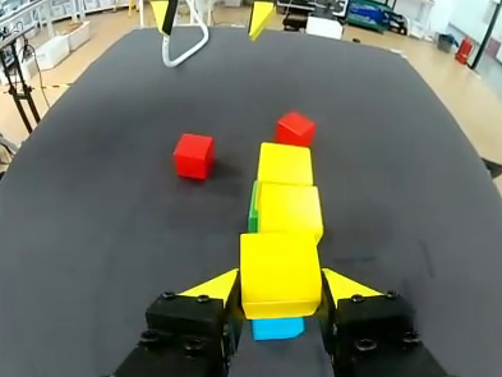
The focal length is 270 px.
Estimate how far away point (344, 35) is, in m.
2.788
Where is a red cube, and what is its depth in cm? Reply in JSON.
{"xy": [196, 148], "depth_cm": 23.2}
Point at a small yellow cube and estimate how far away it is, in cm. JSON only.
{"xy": [284, 164], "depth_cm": 14.9}
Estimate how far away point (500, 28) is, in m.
2.583
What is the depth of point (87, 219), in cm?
19.1
